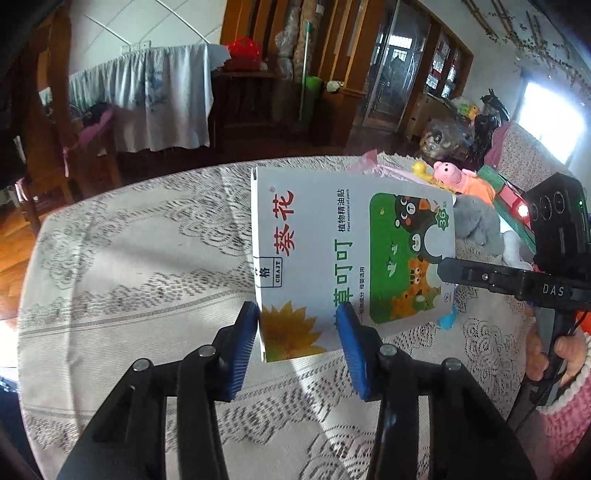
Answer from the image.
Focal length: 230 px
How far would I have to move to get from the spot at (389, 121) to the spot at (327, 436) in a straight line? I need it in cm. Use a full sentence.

Measured point to point, the spot at (389, 121) and the spot at (327, 436) are 412.5 cm apart.

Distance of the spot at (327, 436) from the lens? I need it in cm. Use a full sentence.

The range from the camera to the spot at (327, 436) is 13.0 cm.

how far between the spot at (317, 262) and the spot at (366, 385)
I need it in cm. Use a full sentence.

The distance of the spot at (317, 262) from the spot at (366, 385) is about 6.8 cm.

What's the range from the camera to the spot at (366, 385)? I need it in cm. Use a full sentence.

The range from the camera to the spot at (366, 385) is 6.3 cm.

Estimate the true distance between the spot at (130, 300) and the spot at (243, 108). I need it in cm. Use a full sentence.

distance from the spot at (130, 300) to the spot at (243, 108) is roughly 202.5 cm

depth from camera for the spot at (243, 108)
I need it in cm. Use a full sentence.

The camera sees the spot at (243, 108) at a depth of 169.4 cm.

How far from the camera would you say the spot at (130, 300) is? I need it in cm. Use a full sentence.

From the lens, the spot at (130, 300) is about 17.5 cm away.

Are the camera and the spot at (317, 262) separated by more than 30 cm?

no

